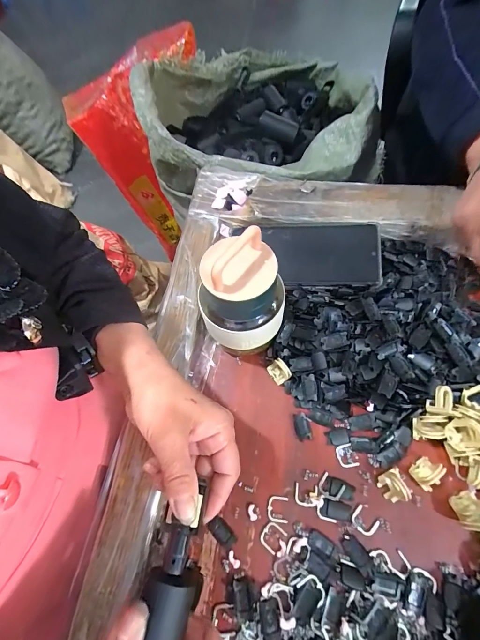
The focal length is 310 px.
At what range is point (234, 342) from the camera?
0.280 m

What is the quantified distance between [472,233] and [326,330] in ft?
0.504

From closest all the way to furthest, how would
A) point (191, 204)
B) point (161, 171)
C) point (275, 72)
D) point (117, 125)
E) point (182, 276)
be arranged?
point (182, 276), point (191, 204), point (161, 171), point (275, 72), point (117, 125)

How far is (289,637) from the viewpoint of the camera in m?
0.217

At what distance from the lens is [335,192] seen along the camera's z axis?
369 millimetres

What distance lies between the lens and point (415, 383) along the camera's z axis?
27.2 cm

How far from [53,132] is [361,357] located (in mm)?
1832

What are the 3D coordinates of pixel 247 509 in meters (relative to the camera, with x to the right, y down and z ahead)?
(0.007, 0.159, 0.261)

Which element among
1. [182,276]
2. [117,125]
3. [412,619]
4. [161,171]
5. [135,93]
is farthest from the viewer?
[117,125]

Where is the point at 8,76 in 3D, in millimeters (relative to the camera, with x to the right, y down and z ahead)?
(-981, -1033, 1315)

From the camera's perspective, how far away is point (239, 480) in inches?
10.71

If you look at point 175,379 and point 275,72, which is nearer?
point 175,379

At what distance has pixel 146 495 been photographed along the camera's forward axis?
0.257 m

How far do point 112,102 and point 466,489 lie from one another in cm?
90.3

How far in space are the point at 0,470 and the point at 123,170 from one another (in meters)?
0.758

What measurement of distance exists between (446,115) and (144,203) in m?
0.698

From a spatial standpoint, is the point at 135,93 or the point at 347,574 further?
the point at 135,93

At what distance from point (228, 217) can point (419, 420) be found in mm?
295

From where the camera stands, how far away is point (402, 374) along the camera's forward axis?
0.901ft

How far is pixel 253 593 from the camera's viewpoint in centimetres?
23.4

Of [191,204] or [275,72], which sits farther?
[275,72]

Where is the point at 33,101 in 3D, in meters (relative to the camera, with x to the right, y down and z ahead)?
(-0.938, -0.992, 1.412)

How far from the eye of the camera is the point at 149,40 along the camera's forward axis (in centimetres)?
75.3
